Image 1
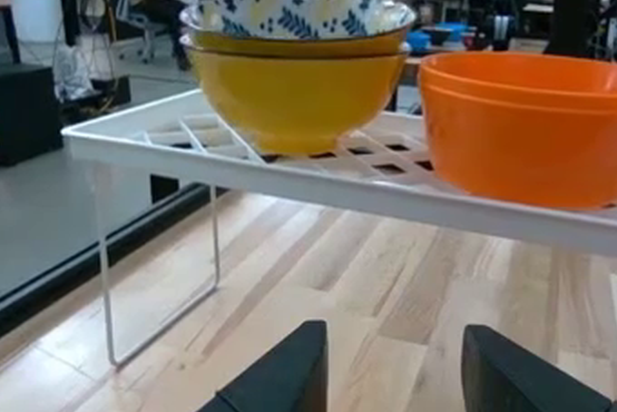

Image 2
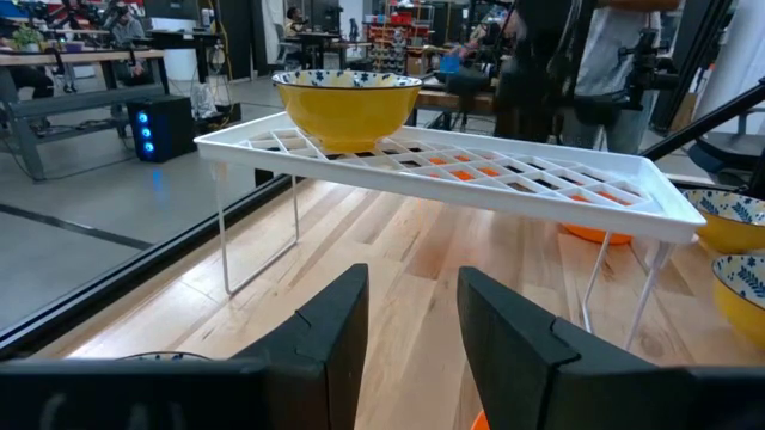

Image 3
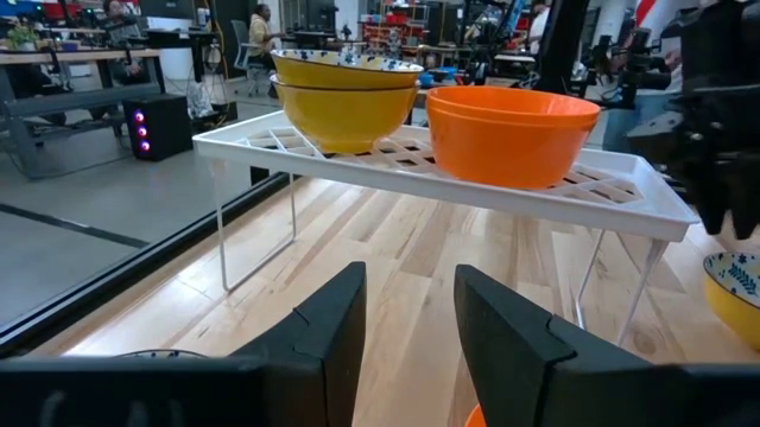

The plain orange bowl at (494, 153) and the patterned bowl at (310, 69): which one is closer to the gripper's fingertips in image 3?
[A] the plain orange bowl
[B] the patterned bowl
A

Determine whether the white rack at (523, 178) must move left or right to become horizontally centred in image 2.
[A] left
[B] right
A

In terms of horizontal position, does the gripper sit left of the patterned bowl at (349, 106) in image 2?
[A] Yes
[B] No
B

